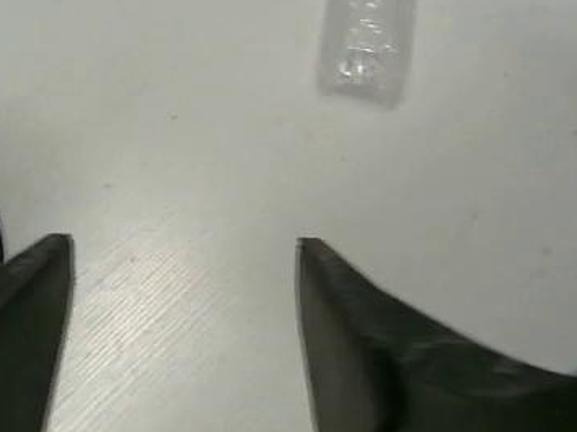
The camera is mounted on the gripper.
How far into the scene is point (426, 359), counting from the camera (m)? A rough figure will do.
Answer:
0.08 m
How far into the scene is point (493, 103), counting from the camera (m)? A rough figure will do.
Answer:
0.50 m
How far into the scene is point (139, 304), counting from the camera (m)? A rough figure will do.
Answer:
0.39 m
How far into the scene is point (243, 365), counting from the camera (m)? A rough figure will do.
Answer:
0.39 m
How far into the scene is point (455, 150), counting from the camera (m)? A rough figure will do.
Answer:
0.48 m
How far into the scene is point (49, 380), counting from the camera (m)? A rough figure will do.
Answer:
0.13 m
